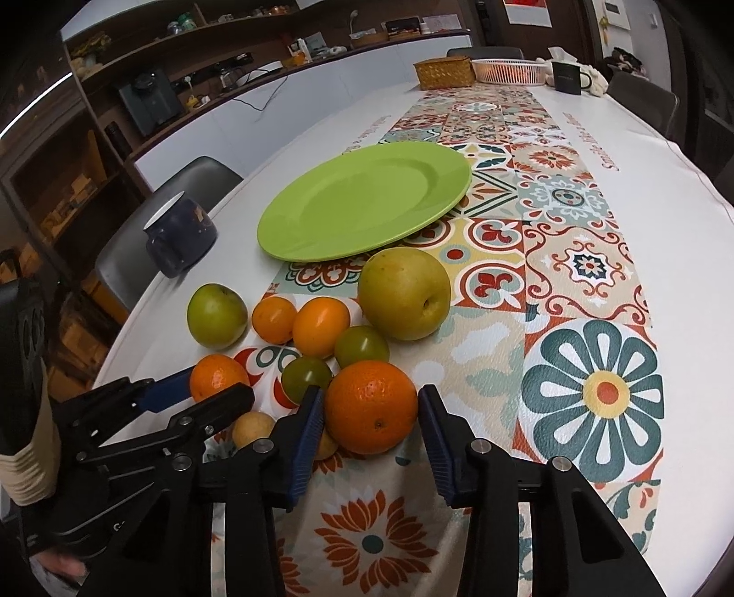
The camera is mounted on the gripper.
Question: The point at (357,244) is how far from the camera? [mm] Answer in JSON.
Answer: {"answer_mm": 195}

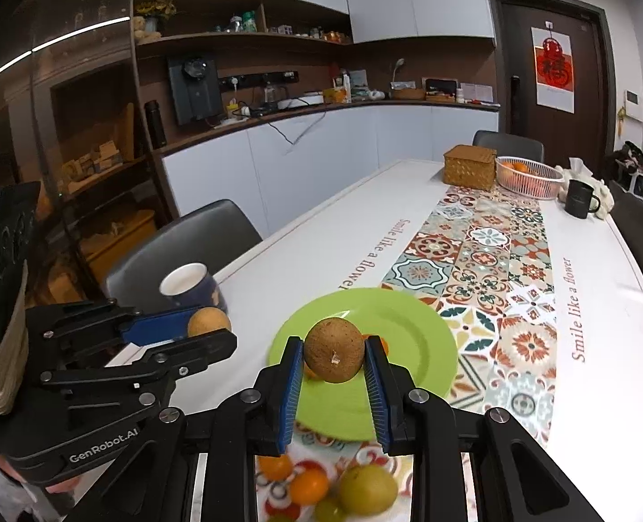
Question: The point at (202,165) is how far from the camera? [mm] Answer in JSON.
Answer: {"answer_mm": 915}

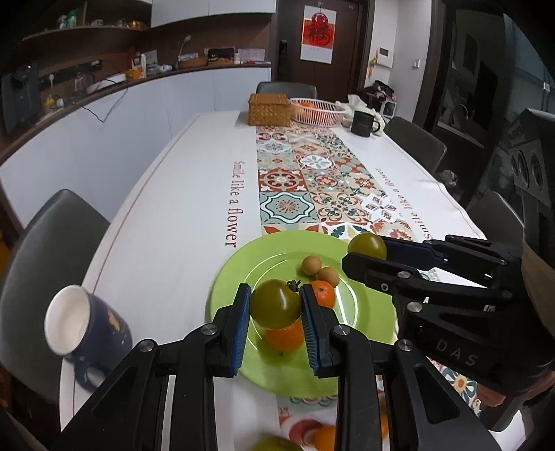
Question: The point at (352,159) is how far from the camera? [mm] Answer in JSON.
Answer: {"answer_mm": 550}

